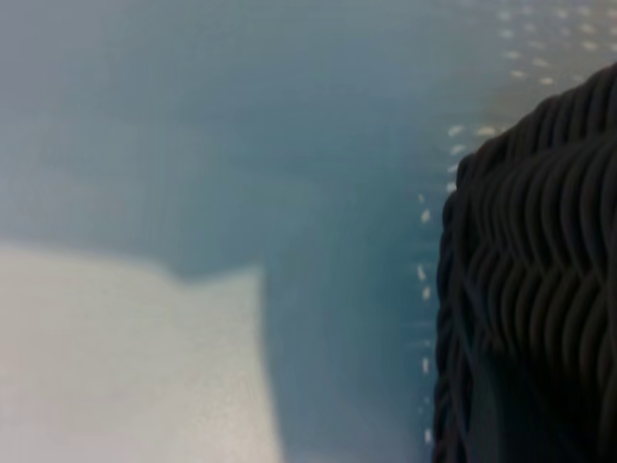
Input: In terms of distance to the camera, which is greater: the spot at (415, 242) or the spot at (80, 60)?
Output: The spot at (415, 242) is the more distant one.
Input: Depth reading at the spot at (324, 202), in inches?
Output: Roughly 7.0 in.
Input: How far away does the spot at (181, 137) sit from the point where this was shot, in inches?
Output: 6.4 in.
Input: Find the distance between the spot at (151, 369) and the camera. I need it in inches.
Output: Depth: 6.5 in.
Input: Range to the spot at (317, 449), in inches?
Output: Close to 7.2 in.
Input: How long would a straight line from the spot at (324, 202) to the spot at (151, 369) be, in inches?
Output: I'd say 3.2 in.
Input: What distance is the spot at (354, 223) from the camera at, in inches?
Output: Depth: 7.1 in.
